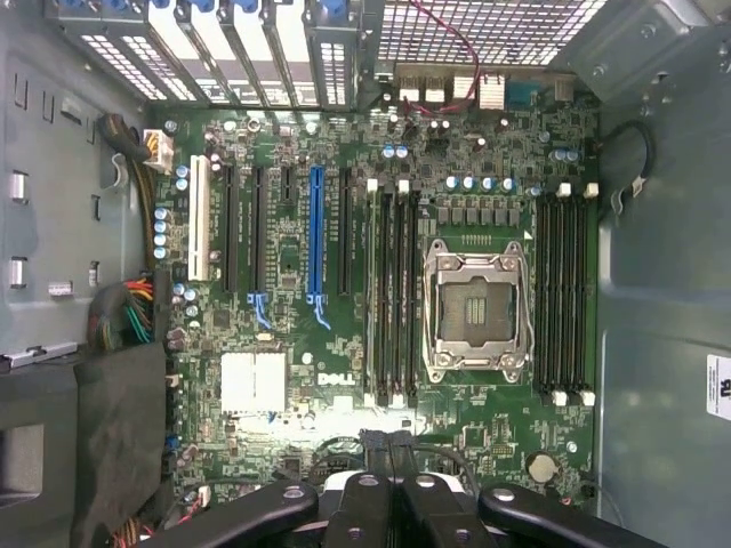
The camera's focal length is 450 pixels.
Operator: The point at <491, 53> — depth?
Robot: Approximately 28.3 cm.
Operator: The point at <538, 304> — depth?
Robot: Approximately 33.2 cm.
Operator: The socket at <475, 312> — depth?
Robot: Approximately 33.1 cm.
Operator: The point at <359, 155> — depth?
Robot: Approximately 33.1 cm.
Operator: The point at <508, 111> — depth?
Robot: Approximately 33.5 cm.
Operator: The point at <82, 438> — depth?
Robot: Approximately 21.3 cm.
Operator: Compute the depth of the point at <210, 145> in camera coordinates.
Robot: Close to 32.7 cm.
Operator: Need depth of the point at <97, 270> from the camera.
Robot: I'd estimate 26.8 cm.
